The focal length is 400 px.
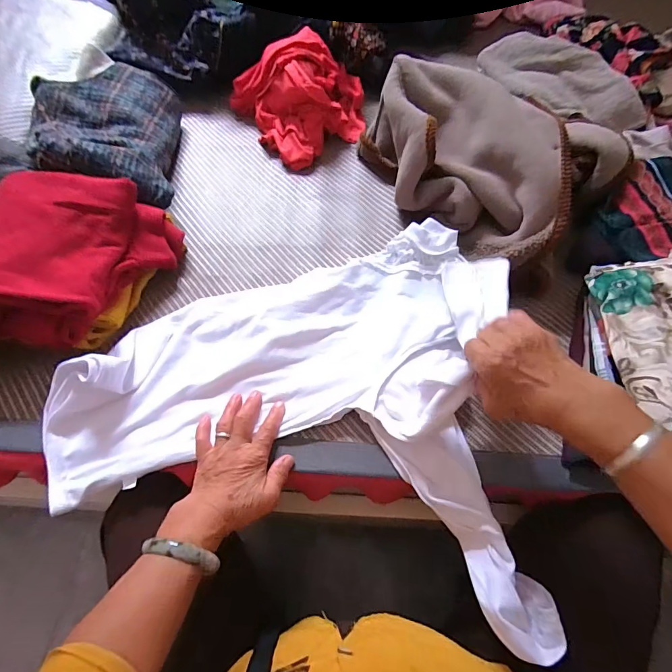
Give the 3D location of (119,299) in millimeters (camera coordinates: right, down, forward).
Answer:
(-296, -49, 545)

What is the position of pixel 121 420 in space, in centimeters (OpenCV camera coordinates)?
(-26.2, 10.3, 48.7)

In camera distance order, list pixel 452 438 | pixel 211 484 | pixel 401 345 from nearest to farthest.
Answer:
pixel 211 484 → pixel 452 438 → pixel 401 345

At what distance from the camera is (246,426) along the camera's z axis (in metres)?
0.47

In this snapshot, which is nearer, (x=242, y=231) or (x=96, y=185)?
(x=96, y=185)

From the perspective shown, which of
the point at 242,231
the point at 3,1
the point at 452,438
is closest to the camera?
the point at 452,438

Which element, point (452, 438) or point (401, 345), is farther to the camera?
point (401, 345)

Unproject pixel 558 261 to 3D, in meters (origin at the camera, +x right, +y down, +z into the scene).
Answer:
(0.341, -0.114, 0.611)

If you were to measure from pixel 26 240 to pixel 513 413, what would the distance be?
1.915 feet

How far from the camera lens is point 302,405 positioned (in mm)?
502

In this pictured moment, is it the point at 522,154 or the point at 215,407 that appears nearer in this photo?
the point at 215,407

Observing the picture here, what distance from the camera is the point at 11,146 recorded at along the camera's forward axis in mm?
657

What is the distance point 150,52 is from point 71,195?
17.42 inches

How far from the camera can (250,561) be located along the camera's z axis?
30.29 inches

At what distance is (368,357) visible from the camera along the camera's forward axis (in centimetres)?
52.5

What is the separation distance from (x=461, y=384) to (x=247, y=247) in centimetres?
41.3

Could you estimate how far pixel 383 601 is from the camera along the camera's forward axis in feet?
2.91

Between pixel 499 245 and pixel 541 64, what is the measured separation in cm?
49.2

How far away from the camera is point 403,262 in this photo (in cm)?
59.7

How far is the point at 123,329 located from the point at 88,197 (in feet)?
0.59

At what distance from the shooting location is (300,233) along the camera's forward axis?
0.66 m

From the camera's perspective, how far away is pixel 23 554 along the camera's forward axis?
2.946ft

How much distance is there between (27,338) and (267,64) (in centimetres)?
61.7
